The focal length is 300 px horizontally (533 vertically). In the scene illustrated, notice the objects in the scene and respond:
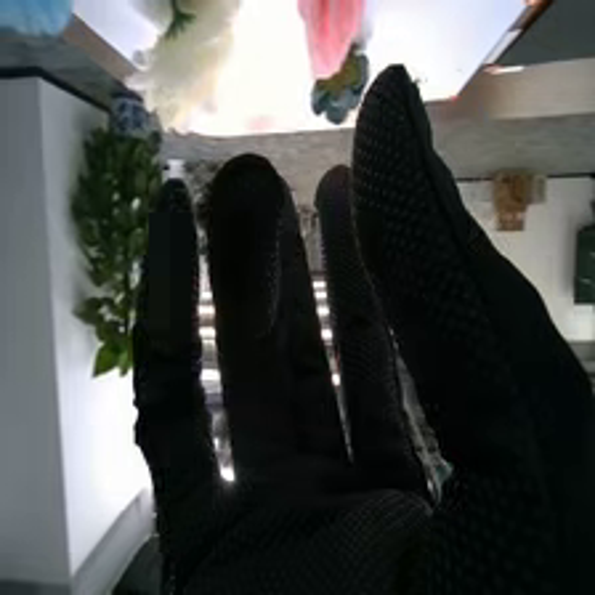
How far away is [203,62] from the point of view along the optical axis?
7.44 inches

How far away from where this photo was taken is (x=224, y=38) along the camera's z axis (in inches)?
7.44

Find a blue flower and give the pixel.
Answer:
(35, 14)

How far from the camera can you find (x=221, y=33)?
0.617 feet

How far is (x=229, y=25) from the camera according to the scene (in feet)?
0.624

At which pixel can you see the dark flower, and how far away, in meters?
(341, 88), 0.241 meters

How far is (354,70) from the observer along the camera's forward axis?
0.238m

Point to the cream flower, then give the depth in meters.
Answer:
(189, 67), 0.189 meters

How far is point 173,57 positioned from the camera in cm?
18.8

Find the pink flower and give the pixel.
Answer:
[330, 33]
